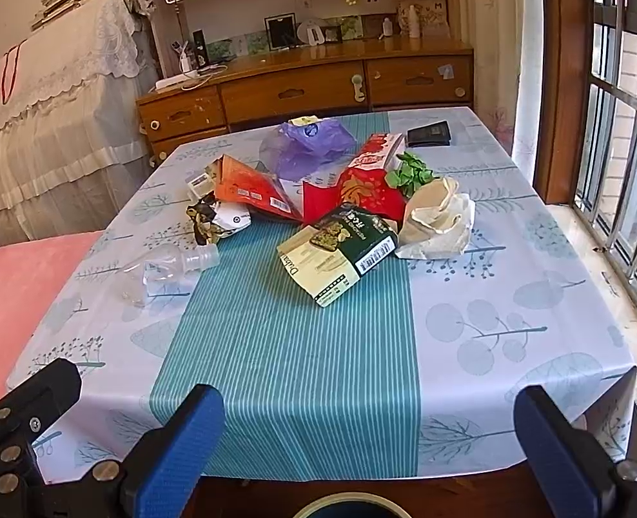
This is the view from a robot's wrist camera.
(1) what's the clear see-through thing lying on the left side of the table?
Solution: It's an empty clear plastic bottle.
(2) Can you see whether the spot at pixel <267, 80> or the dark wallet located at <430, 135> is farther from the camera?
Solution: the spot at pixel <267, 80>
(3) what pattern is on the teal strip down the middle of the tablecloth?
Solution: thin stripes
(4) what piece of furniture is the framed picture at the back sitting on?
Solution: a wooden cabinet with drawers
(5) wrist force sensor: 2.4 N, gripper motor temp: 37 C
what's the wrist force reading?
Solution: The wrist force sensor reads 2.4 N.
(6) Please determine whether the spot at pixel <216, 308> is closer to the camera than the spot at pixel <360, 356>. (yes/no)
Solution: no
